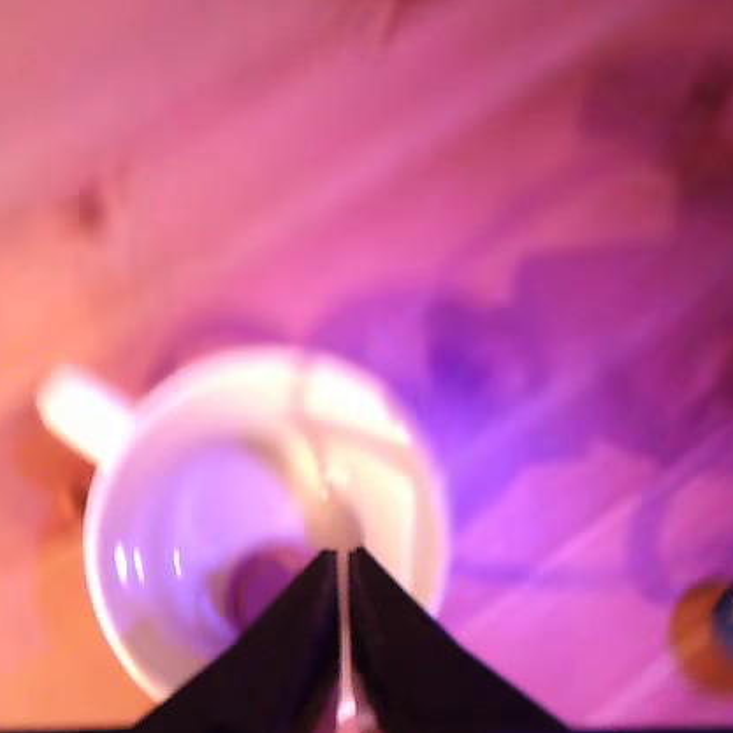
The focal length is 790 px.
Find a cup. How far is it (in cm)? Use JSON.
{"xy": [239, 428], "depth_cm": 21.7}
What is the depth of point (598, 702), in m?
0.257
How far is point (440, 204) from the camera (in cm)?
28.1
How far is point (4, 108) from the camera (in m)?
0.269
